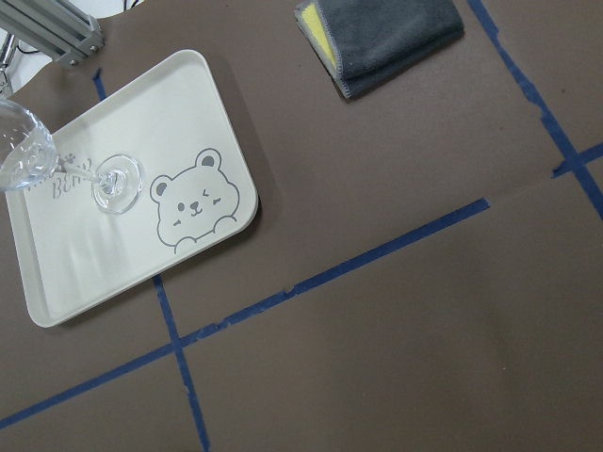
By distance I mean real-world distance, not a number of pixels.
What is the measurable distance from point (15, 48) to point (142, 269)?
22.16 inches

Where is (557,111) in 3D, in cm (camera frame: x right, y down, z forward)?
(20.8, -9.2, 35.5)

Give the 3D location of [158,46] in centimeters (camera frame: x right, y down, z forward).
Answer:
(-16.9, -20.9, 51.0)

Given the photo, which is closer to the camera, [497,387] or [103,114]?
[497,387]

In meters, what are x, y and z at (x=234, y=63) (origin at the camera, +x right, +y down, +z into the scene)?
(-0.074, -0.174, 0.471)

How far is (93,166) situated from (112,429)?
292 millimetres

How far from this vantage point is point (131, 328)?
1.509ft

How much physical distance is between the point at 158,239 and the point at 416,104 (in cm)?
29.4

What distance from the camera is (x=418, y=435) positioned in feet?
1.15

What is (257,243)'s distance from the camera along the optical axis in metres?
0.43

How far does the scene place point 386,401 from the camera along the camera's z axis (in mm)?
363

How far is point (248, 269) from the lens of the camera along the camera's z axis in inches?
16.74

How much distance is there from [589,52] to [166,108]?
1.348ft

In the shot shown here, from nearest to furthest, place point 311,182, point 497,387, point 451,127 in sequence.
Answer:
point 497,387, point 451,127, point 311,182

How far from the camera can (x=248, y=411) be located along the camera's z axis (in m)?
0.40

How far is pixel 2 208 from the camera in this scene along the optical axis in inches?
21.88

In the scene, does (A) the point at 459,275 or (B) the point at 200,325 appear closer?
(A) the point at 459,275

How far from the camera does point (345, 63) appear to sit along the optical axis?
0.40 meters

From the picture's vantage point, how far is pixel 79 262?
0.50 m

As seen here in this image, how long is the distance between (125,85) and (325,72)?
24.8 centimetres

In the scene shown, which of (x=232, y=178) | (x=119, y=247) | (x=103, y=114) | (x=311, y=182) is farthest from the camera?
(x=103, y=114)

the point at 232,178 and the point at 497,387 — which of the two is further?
the point at 232,178

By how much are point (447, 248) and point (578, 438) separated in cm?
16.5
